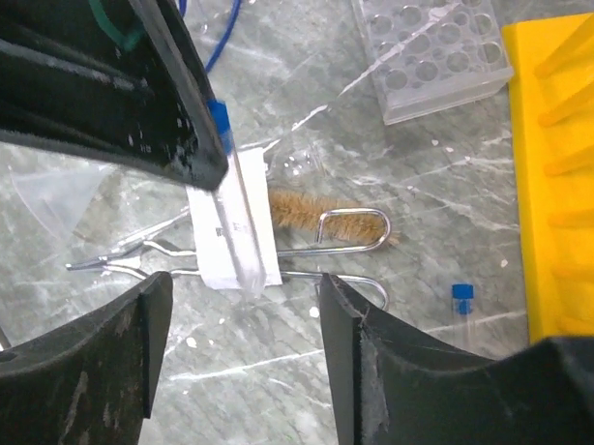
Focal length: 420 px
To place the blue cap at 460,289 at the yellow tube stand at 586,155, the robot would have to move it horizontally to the right in the image.
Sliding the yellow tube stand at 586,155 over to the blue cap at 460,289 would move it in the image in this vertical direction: down.
